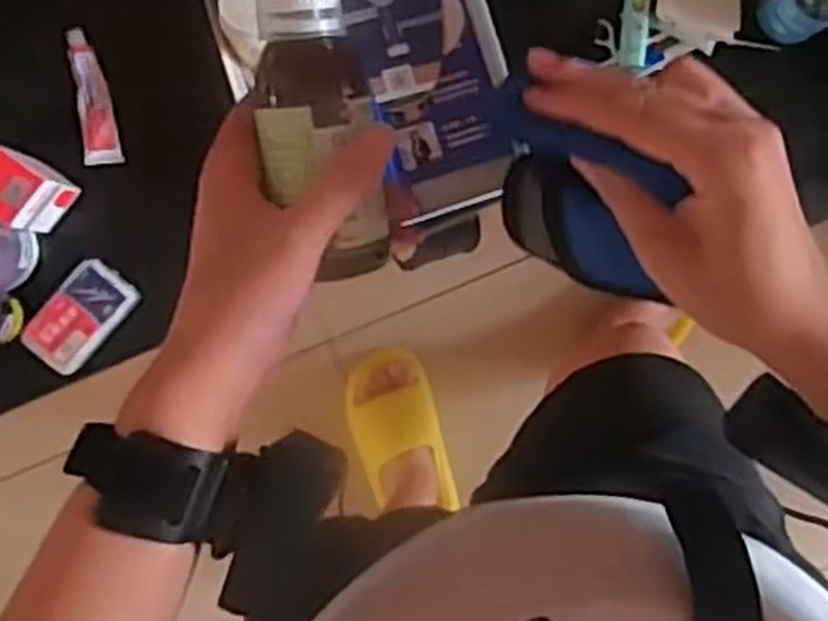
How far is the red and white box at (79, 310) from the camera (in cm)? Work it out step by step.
Edges: (118, 272), (41, 362)
Actual size ≈ 9.0 cm
Apparent size = √((118 - 41)² + (362 - 272)²) = 118 px
Focal length ≈ 960 px
Distance = focal length × actual size / apparent size = 960 × 9.0 / 118 = 73.2 cm
